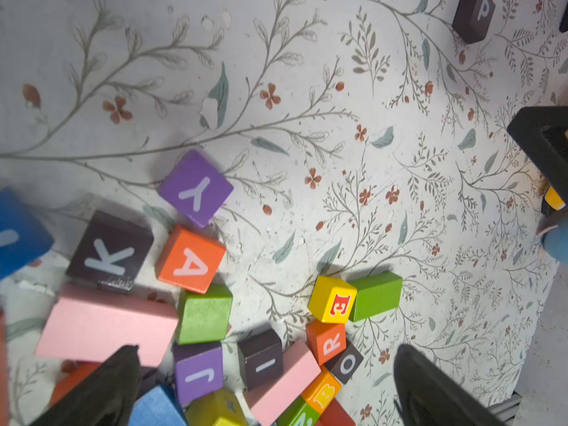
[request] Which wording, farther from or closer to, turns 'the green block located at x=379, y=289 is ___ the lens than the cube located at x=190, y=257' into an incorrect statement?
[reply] Closer to
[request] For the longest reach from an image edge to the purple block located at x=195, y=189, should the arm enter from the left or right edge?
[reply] Right
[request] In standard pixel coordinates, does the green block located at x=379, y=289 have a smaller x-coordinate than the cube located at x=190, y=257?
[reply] No
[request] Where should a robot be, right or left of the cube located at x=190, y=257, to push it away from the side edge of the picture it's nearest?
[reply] Left
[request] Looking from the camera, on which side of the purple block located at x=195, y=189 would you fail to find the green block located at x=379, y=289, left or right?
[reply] Left
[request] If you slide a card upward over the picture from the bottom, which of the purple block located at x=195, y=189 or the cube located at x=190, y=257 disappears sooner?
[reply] The cube
